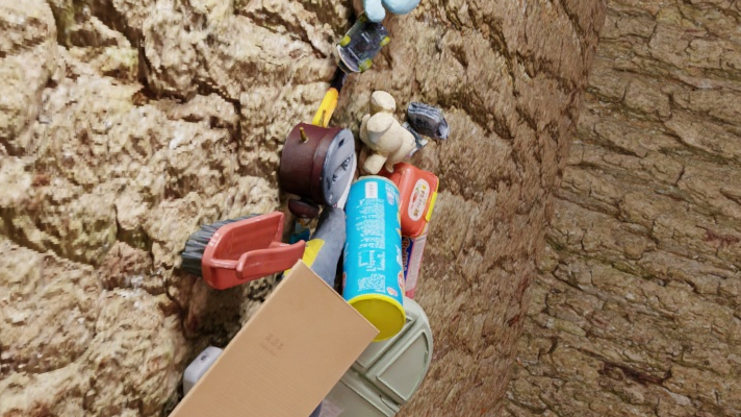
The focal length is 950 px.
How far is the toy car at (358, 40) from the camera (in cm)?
102.8
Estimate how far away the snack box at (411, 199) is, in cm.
125.8
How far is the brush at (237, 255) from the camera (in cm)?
87.5
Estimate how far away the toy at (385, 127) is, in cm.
115.1
